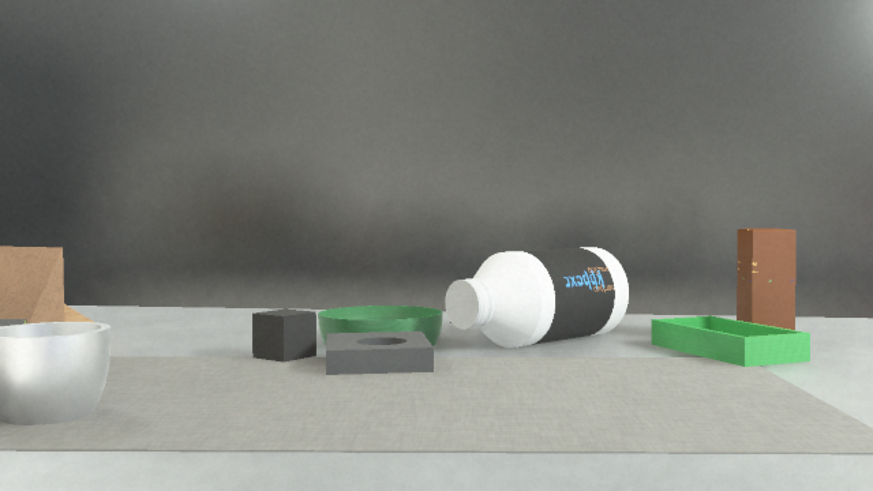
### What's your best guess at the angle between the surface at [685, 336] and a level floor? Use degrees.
90

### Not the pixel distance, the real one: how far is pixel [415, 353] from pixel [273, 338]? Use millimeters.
92

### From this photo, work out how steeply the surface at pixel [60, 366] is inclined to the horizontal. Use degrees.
85

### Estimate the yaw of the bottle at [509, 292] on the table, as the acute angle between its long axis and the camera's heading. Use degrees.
49

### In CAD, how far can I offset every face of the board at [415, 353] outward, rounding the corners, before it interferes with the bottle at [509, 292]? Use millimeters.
19

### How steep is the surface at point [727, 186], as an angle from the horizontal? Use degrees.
90

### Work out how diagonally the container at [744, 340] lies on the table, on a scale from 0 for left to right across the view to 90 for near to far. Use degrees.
69

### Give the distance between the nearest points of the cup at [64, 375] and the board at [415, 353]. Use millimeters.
115

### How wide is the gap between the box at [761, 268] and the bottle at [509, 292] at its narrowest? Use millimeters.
70

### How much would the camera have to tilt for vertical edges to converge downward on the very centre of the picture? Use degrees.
87

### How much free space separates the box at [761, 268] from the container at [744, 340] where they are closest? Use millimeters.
6

